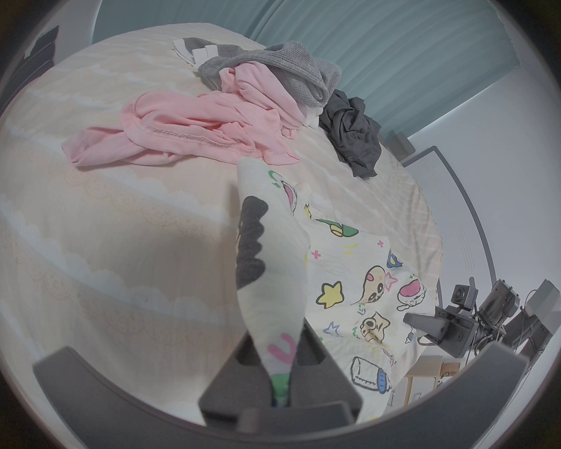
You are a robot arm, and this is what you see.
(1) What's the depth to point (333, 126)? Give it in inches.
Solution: 13.4in
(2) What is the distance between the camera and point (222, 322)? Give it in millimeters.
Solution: 97mm
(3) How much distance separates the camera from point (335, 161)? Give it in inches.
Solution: 12.6in
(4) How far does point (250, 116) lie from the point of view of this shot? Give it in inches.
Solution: 6.2in
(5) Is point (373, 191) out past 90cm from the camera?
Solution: Nope
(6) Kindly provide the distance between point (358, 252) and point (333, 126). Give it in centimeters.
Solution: 35.2cm
